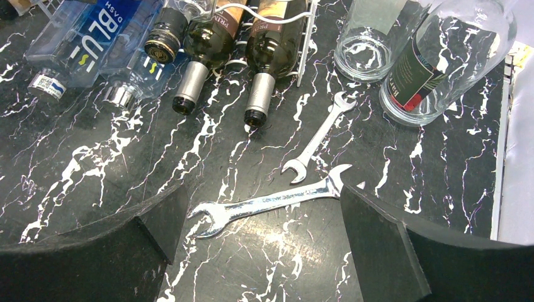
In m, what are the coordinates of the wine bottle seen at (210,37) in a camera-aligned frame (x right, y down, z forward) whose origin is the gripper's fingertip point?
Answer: -0.074, -0.174, 0.213
